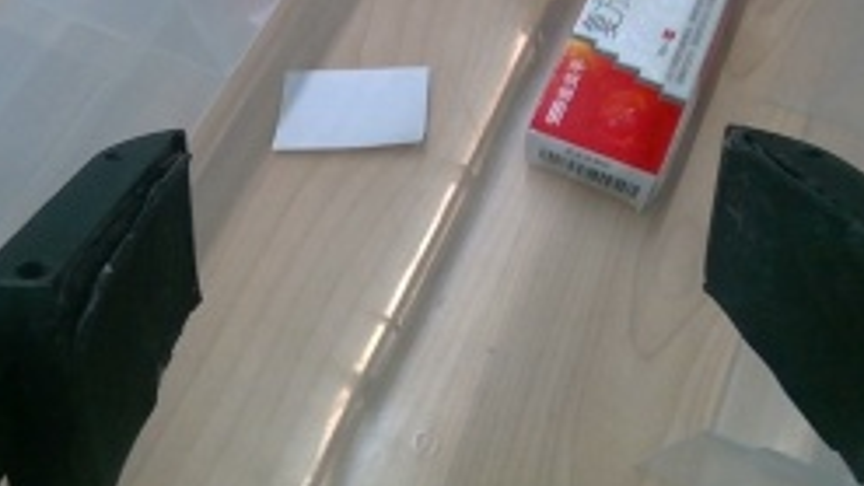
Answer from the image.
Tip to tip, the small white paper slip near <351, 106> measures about 5.0 centimeters.
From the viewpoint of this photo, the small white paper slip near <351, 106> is 26.2 centimeters away.
